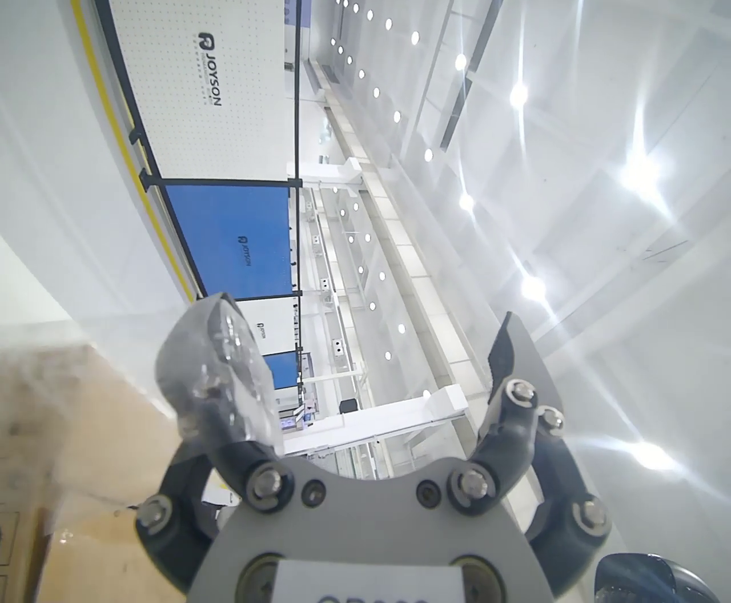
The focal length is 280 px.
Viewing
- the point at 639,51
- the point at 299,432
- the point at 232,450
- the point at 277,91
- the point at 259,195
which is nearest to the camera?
the point at 232,450

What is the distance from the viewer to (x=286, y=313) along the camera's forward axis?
11.563ft

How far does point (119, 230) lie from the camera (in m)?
1.615

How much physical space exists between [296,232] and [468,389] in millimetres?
4578

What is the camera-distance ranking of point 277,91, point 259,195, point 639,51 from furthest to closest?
1. point 639,51
2. point 259,195
3. point 277,91

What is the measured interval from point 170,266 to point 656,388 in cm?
591.4

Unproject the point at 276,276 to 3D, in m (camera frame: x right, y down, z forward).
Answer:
(-1.070, -0.273, 3.006)

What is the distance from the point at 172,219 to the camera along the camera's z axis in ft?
7.265

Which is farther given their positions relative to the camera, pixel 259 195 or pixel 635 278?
pixel 635 278

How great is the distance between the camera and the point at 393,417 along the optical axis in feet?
18.828

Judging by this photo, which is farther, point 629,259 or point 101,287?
point 629,259

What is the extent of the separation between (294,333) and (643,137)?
18.025 feet

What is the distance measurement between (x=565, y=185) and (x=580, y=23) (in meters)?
2.599

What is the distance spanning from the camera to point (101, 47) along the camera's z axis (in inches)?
53.63

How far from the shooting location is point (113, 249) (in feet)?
5.095

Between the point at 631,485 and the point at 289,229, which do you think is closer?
the point at 289,229

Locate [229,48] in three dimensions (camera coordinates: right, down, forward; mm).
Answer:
(-867, -1513, 1533)

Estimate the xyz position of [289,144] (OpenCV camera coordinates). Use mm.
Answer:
(-636, -1185, 2029)

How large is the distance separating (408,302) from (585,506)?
687.9 centimetres

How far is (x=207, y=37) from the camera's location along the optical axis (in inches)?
57.65

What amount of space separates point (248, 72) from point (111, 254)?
1397mm

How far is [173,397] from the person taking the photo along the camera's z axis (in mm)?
77

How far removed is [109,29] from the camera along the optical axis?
4.284ft
